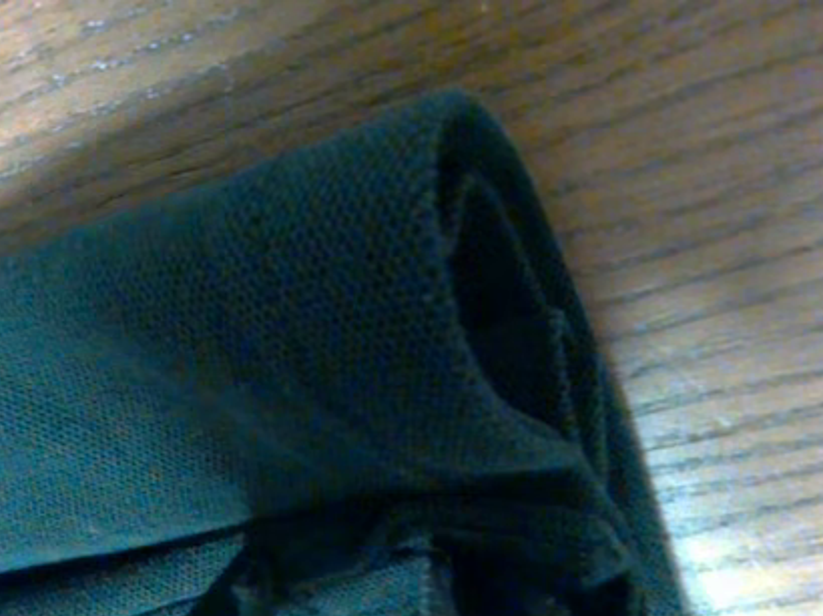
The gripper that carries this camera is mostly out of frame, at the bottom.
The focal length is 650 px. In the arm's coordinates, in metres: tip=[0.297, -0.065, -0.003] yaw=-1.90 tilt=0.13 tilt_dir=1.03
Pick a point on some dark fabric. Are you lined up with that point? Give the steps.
Dark fabric: at (207, 474)
Spot straight below the gripper: (347, 589)
Error right in the picture ≈ -0.020 m
Error up in the picture ≈ 0.019 m
Picture right, in the arm's axes = (cos(yaw), sin(yaw)) = (cos(-1.90), sin(-1.90)) = (-0.323, -0.946)
Picture up, in the arm's axes = (-sin(yaw), cos(yaw)) = (0.946, -0.323)
Move = error right × picture right + error up × picture up = -0.020 × (-0.323, -0.946) + 0.019 × (0.946, -0.323) = (0.024, 0.013) m
Goal = tip + move = (0.297, -0.065) + (0.024, 0.013) = (0.321, -0.052) m
Length of the move = √(0.024² + 0.013²) = 0.027 m
Lined up (within 0.02 m)? 0.027 ≥ 0.02, so no
